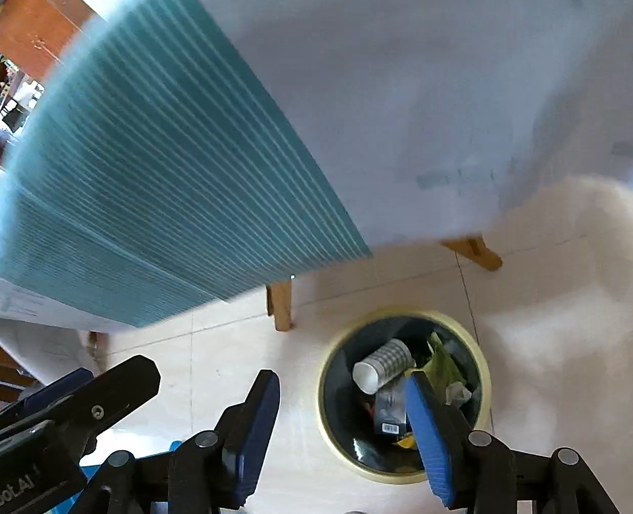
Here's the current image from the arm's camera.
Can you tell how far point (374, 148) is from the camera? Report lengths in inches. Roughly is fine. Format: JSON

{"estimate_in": 4}

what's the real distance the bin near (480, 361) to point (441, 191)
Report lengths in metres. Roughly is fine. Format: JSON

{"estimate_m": 0.30}

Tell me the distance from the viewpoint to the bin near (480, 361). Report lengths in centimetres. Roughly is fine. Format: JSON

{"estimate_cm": 33}

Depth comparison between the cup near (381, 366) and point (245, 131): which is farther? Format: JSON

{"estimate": "cup near (381, 366)"}

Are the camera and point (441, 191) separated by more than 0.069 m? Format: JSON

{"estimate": true}

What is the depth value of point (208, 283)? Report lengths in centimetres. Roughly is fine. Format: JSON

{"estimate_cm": 18}

